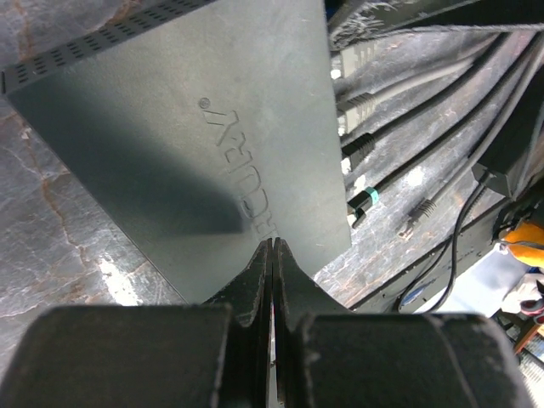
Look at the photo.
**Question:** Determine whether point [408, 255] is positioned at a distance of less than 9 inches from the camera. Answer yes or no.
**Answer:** No.

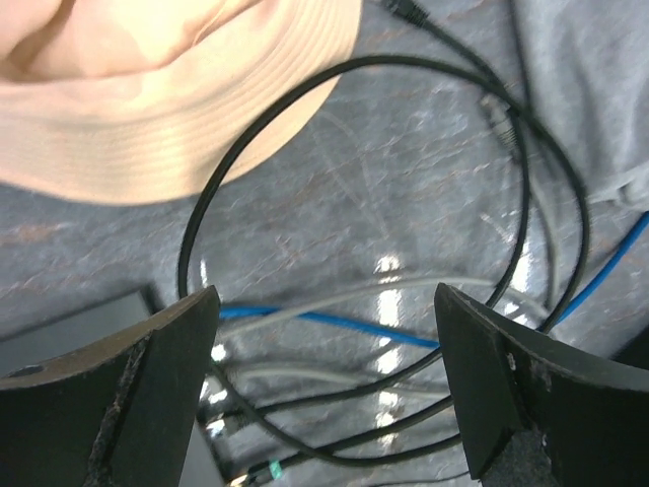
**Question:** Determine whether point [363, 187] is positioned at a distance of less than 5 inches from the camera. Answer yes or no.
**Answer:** No.

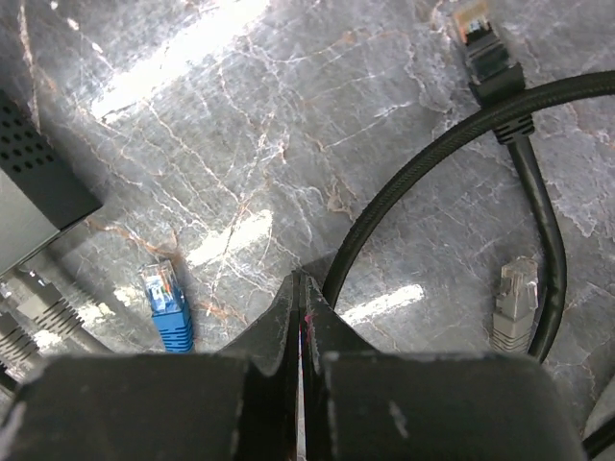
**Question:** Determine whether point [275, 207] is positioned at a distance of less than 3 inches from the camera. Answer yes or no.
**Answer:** No.

